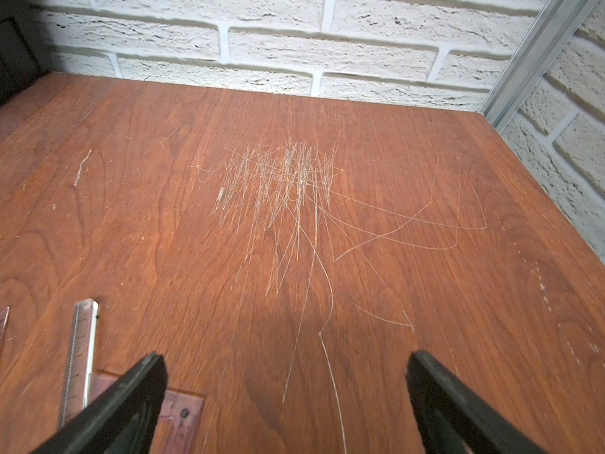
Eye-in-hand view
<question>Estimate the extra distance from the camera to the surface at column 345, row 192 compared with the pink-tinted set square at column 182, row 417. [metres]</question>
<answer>0.120</answer>
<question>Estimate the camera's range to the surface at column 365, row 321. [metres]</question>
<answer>0.177</answer>
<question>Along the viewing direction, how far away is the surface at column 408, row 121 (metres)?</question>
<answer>0.344</answer>
